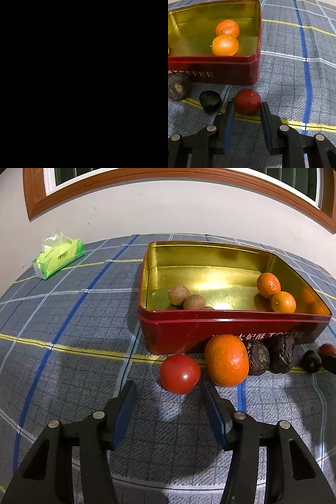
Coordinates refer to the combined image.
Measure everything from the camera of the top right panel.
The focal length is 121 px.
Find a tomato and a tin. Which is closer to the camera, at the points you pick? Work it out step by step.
Tomato: pixel (247, 100), depth ≈ 11.6 cm
Tin: pixel (208, 72), depth ≈ 14.1 cm
Compare the depths: 11.6 < 14.1
Closer: tomato
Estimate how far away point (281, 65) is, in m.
0.175
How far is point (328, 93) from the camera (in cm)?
14.0
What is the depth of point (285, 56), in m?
0.186
